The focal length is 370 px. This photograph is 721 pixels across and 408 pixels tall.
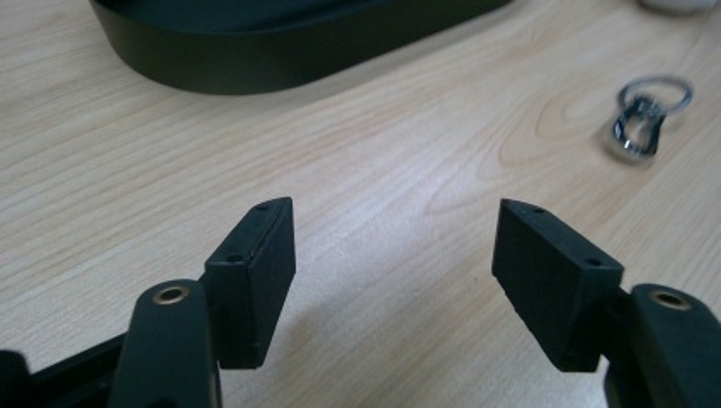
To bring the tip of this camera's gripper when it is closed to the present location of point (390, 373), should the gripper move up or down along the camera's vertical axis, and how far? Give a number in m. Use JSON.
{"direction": "down", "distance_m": 0.042}

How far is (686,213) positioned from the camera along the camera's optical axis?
153 mm

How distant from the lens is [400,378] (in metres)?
0.108

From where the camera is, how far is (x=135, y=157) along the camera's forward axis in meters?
0.150

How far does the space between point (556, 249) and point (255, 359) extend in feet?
0.207

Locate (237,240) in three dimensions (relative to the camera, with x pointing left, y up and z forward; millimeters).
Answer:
(26, -7, 76)

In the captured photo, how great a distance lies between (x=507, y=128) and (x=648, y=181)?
65mm

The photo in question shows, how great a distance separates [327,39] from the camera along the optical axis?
0.579 ft

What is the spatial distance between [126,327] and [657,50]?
12.53 inches

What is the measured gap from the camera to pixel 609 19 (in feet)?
0.837

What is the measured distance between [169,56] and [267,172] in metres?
0.072

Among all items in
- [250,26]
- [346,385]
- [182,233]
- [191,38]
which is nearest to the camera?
[346,385]

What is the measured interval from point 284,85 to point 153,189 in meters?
0.078

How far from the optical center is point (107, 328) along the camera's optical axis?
0.110 metres

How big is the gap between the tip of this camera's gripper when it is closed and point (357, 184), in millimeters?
41

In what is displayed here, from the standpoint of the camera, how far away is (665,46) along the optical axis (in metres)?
0.237

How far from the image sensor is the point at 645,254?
0.140 m

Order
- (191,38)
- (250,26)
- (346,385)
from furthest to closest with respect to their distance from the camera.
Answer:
(250,26), (191,38), (346,385)

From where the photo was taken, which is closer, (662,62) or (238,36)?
(238,36)

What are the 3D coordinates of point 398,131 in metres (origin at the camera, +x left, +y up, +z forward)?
(-0.018, 0.034, 0.171)

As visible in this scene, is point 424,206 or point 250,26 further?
point 250,26

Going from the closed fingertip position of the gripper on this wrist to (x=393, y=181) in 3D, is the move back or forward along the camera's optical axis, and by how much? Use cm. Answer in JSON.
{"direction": "forward", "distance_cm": 3.9}

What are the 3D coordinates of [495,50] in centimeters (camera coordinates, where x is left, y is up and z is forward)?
(-8.0, 9.2, 21.9)

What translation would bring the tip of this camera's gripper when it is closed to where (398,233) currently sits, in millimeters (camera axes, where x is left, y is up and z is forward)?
(-5, -3, 24)

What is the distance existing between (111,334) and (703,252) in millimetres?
210

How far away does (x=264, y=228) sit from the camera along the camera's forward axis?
0.082 metres

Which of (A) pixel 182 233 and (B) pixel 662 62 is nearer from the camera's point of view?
(A) pixel 182 233
